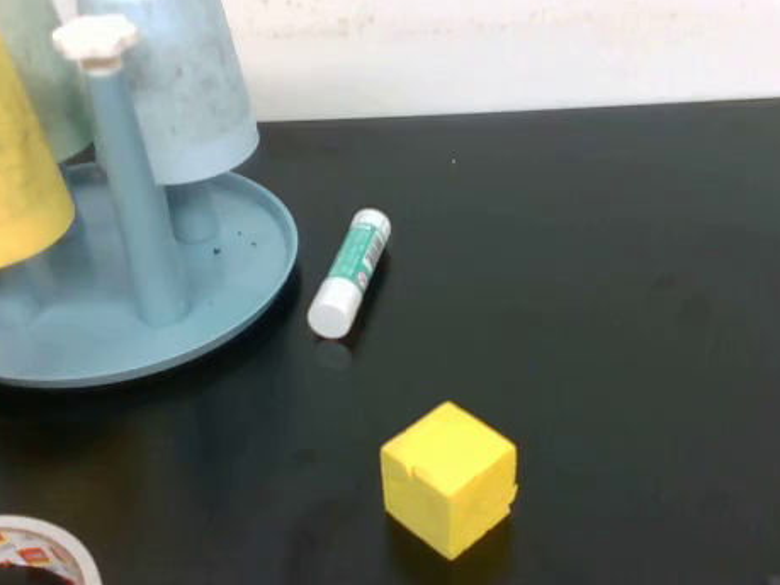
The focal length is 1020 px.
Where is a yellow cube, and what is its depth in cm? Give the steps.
Pixel: (447, 468)
Endpoints: (397, 436), (502, 520)
Apparent size = √((502 - 397)² + (520 - 436)²) = 134 px
Physical size ≈ 5.4 cm
Depth = focal length · physical size / apparent size = 1020 · 5.4 / 134 = 41.1 cm
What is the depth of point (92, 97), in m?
0.43
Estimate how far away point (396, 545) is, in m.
0.40
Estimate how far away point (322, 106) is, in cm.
68.4
